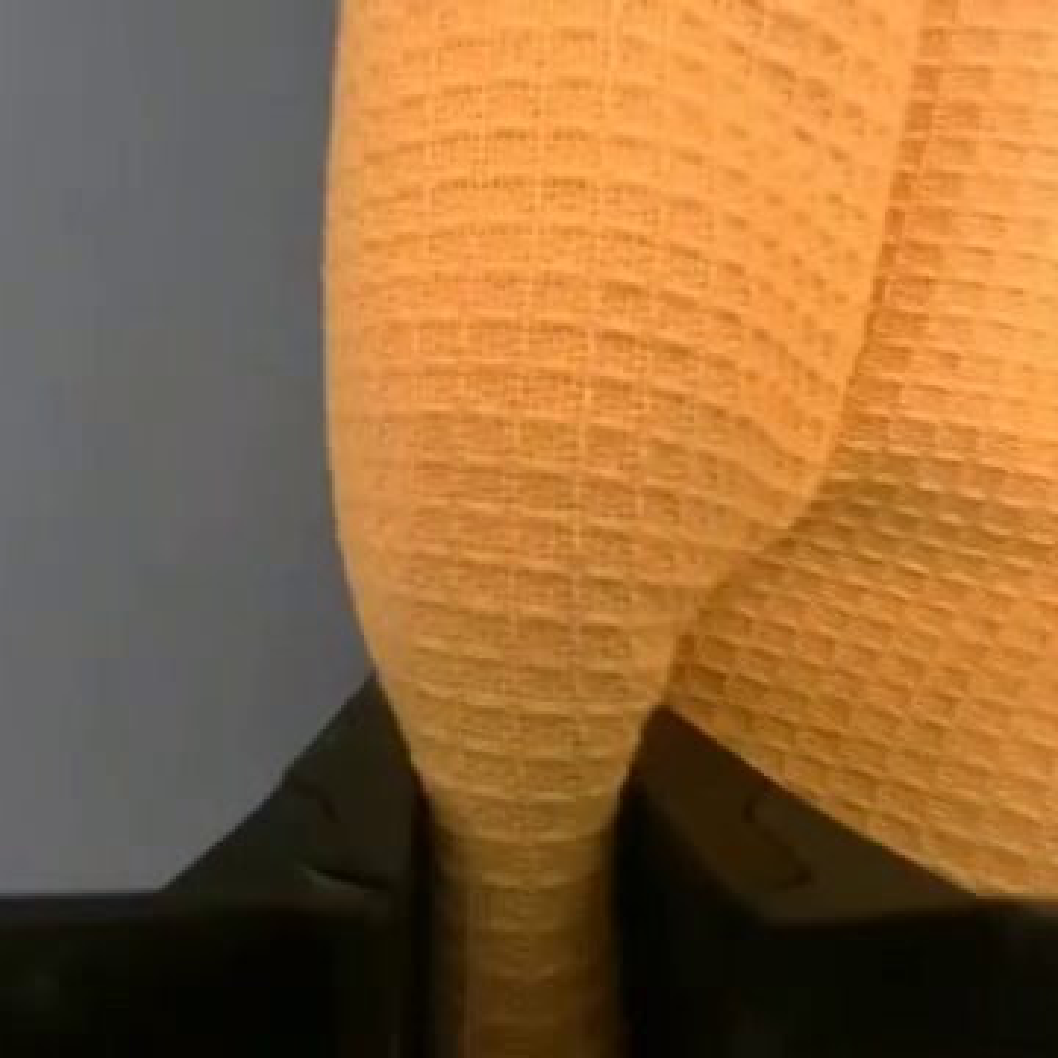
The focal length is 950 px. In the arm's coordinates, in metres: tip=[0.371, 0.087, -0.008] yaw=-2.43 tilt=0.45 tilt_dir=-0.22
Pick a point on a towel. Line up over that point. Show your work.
Towel: pixel (536, 771)
Where the gripper would land: (506, 695)
Offset right in the picture ≈ 0.008 m
Offset up in the picture ≈ 0.000 m
Picture right, in the arm's axes = (cos(yaw), sin(yaw)) = (cos(-2.43), sin(-2.43)) = (-0.757, -0.653)
Picture up, in the arm's axes = (-sin(yaw), cos(yaw)) = (0.653, -0.757)
Move = offset right × picture right + offset up × picture up = 0.008 × (-0.757, -0.653) + 0.000 × (0.653, -0.757) = (-0.006, -0.005) m
New position = tip + move = (0.371, 0.087) + (-0.006, -0.005) = (0.365, 0.082) m
Distance to move = √((-0.006)² + (-0.005)²) = 0.008 m
Lined up to begin with (within 0.02 m)? 0.008 < 0.02, so yes
